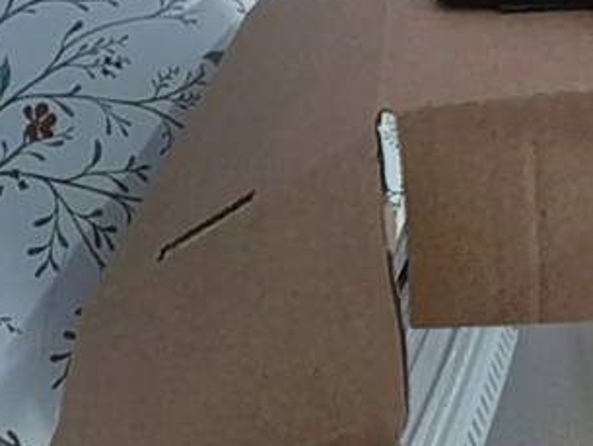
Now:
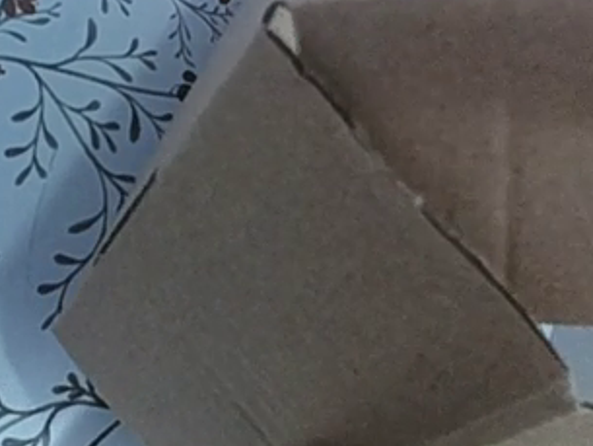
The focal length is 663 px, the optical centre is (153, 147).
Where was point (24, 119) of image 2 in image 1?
[43, 225]
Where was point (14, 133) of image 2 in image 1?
[35, 236]
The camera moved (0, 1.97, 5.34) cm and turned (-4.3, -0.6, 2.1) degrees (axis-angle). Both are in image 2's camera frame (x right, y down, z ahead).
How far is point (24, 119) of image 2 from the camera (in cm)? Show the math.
In image 1: (43, 225)
Lens distortion: small
Corrected for the turn = (43, 225) rotated by (4.3, 0.6, -2.1) degrees = (53, 179)
Shift in y = 179 − 119 = 60 px
Pixels from centre = 179 − 147 = 32 px
Depth = (focal length × move down − pixels from centre × move ahead) ÷ shift = (663 × 1.97 − 32 × 5.34) ÷ 60 = (1306.11 − 170.88) ÷ 60 = 1135.23 ÷ 60 = 18.9 cm
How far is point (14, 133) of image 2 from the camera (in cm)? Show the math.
In image 1: (35, 236)
Lens distortion: small
Corrected for the turn = (35, 236) rotated by (4.3, 0.6, -2.1) degrees = (45, 190)
Shift in y = 190 − 133 = 57 px
Pixels from centre = 190 − 147 = 43 px
Depth = (focal length × move down − pixels from centre × move ahead) ÷ shift = (663 × 1.97 − 43 × 5.34) ÷ 57 = (1306.11 − 229.62) ÷ 57 = 1076.49 ÷ 57 = 18.9 cm
